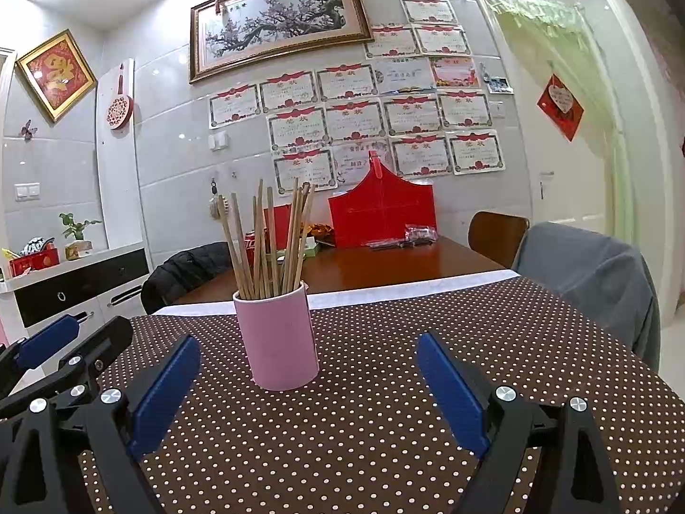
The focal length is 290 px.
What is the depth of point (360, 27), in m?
1.113
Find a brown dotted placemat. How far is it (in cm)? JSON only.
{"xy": [337, 476], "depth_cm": 17.2}
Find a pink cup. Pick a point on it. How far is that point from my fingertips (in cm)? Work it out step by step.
Where the fingertips would meet: at (311, 334), depth ≈ 12.9 cm
Pink cup: at (274, 326), depth ≈ 28.8 cm
Forward = object depth - fingertip depth = 28.8 - 12.9 = 15.9 cm
Right of the fingertips ≈ -3.6 cm
Down from the fingertips ≈ 3.7 cm
Total distance = √(forward² + right² + down²) = √(15.9² + (-3.6)² + 3.7²) = 16.7 cm
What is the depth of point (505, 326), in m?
0.321
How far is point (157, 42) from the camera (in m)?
1.285
